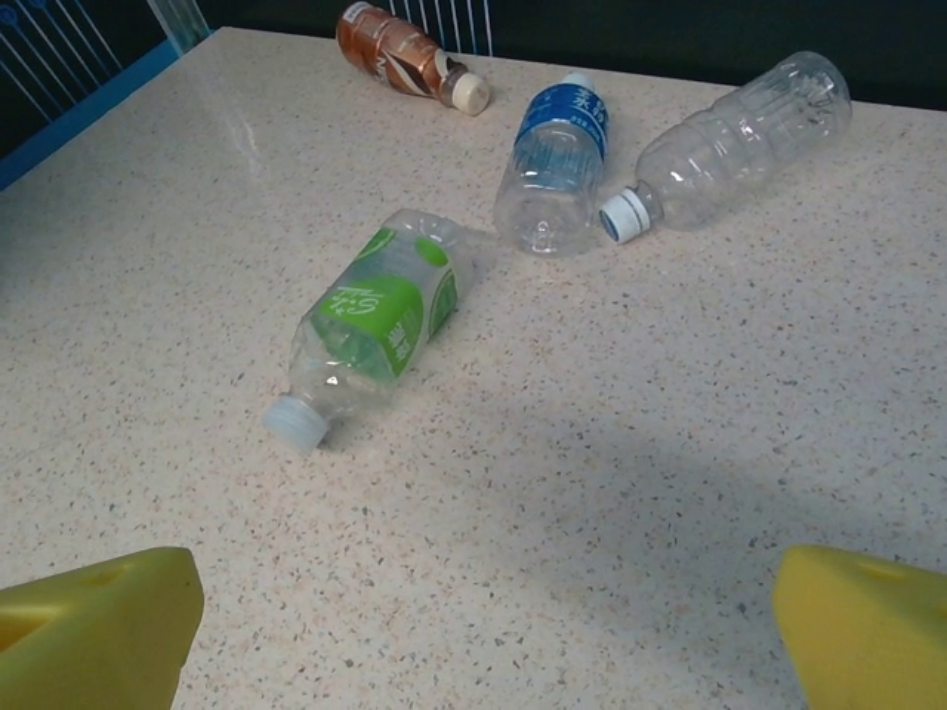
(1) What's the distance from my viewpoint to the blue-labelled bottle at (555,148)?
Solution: Somewhere near 37.8 centimetres.
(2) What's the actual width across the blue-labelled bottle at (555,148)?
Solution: Something like 6.5 centimetres.
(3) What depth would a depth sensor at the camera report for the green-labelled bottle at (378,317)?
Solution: Its depth is about 31.6 centimetres.
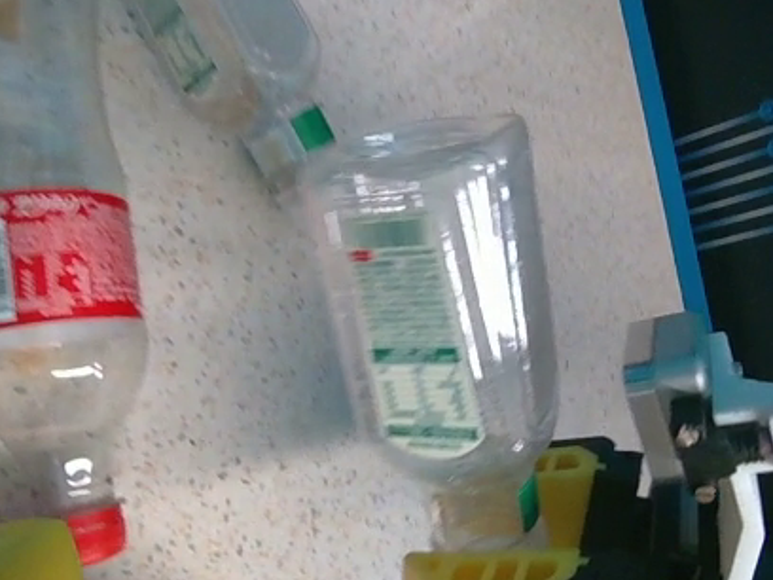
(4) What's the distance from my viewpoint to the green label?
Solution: Somewhere near 20.0 centimetres.
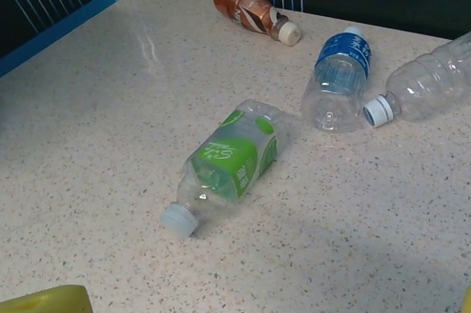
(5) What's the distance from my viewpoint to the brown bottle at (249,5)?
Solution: Somewhere near 56.1 centimetres.
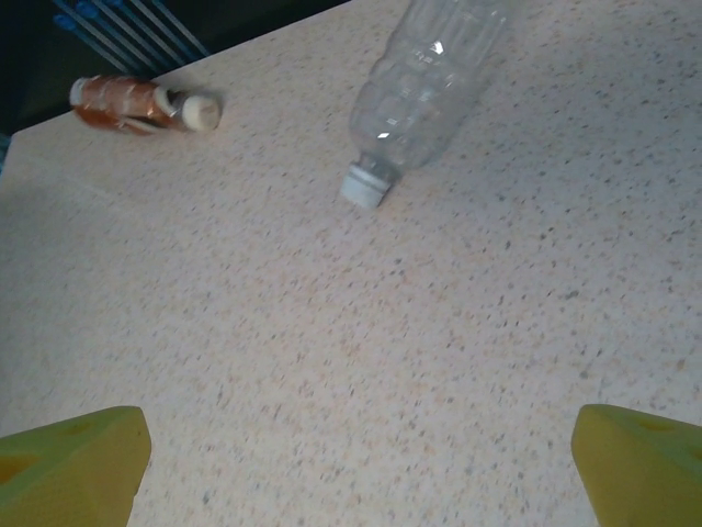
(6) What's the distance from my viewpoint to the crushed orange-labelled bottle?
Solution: Somewhere near 41.1 centimetres.
